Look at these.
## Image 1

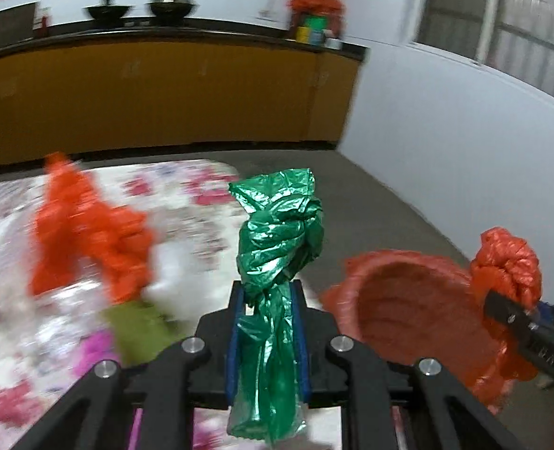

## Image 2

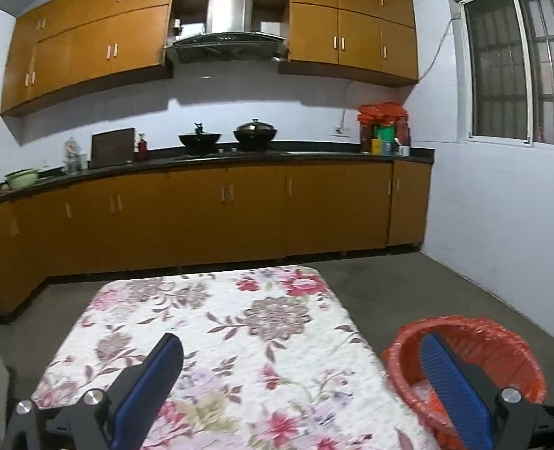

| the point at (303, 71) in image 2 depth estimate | 7.1 feet. |
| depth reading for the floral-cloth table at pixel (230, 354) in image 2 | 1.4 feet. |
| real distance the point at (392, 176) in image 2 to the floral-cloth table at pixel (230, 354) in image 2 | 6.3 feet. |
